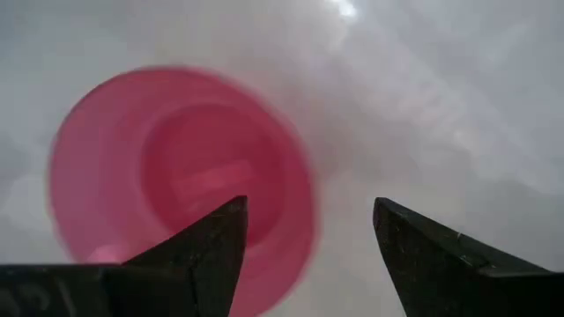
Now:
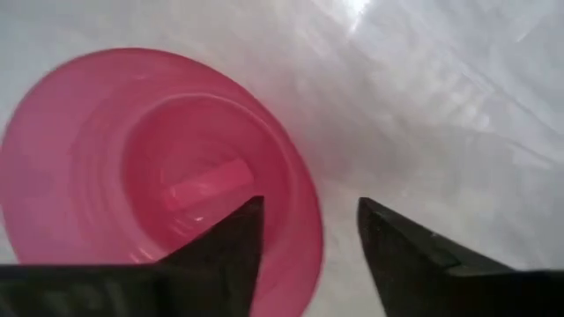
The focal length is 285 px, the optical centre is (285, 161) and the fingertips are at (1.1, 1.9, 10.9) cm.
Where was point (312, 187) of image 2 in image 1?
[312, 182]
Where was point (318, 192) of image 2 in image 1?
[317, 187]
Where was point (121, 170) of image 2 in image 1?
[139, 167]
